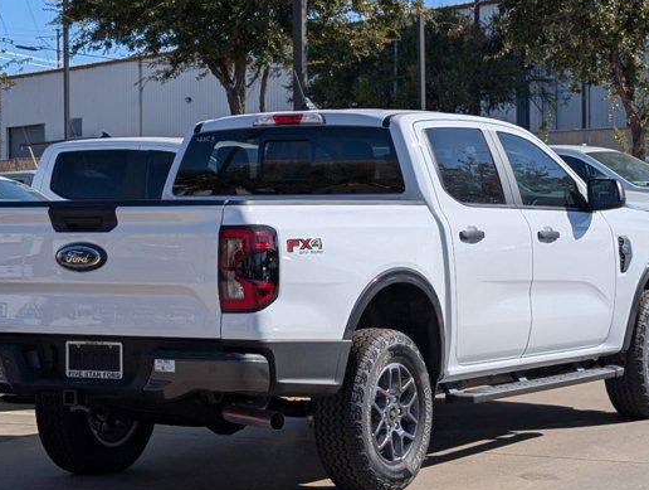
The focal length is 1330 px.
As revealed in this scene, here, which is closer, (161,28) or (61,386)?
(61,386)

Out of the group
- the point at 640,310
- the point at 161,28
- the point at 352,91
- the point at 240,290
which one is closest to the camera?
the point at 240,290

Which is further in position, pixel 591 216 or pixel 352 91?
pixel 352 91

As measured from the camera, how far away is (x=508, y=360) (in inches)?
305

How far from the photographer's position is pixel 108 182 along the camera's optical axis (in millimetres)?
13030

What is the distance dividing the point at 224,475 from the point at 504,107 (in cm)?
4163

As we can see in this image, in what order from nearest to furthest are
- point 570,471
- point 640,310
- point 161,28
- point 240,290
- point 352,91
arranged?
point 240,290 < point 570,471 < point 640,310 < point 161,28 < point 352,91

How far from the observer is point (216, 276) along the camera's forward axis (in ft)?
19.8

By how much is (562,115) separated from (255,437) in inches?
1677

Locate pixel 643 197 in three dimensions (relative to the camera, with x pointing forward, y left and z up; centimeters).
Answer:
(1571, -375, 56)

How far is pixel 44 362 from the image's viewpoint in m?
6.59

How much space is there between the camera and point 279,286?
608 cm

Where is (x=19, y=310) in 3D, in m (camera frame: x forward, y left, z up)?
(6.57, 1.51, -0.32)

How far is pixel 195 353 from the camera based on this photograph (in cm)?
607

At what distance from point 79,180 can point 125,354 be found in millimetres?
7054

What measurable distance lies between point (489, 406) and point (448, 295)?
295 centimetres

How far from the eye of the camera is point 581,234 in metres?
8.42

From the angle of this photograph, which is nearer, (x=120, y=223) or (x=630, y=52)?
(x=120, y=223)

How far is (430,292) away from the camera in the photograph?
23.0 ft

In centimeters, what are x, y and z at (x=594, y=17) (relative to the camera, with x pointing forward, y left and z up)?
(2187, -443, 374)

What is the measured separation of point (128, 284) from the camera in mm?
6266

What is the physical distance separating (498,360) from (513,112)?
43.4 metres

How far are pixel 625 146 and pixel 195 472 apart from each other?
2300 cm
